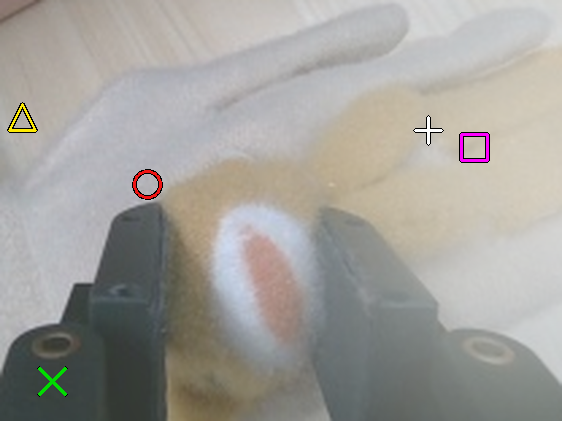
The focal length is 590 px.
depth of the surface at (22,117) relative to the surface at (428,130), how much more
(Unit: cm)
7.8cm
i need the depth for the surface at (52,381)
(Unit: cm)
6.0cm
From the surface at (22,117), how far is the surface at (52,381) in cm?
16.1cm
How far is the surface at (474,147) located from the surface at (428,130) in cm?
1.0cm
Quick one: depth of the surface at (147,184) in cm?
12.5cm
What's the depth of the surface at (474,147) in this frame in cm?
12.1cm
